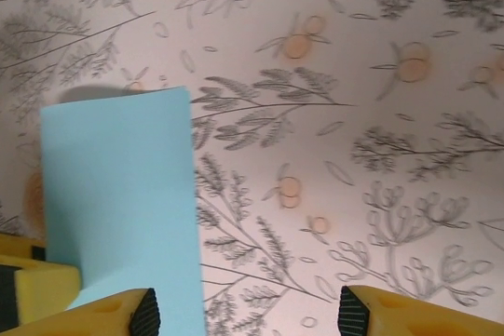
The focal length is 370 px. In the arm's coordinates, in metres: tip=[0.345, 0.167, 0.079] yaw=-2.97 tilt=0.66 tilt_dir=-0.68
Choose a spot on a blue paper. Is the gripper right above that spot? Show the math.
Blue paper: at (121, 211)
Where the gripper would land: (319, 256)
Offset right in the image ≈ -0.109 m
Offset up in the image ≈ 0.017 m
Image right, in the arm's axes = (cos(yaw), sin(yaw)) = (cos(-2.97), sin(-2.97)) = (-0.985, -0.171)
Image up, in the arm's axes = (-sin(yaw), cos(yaw)) = (0.171, -0.985)
Move = offset right × image right + offset up × image up = -0.109 × (-0.985, -0.171) + 0.017 × (0.171, -0.985) = (0.110, 0.002) m
Goal = tip + move = (0.345, 0.167) + (0.110, 0.002) = (0.455, 0.169) m
Length of the move = √(0.110² + 0.002²) = 0.110 m
Lined up (within 0.02 m)? 0.110 ≥ 0.02, so no
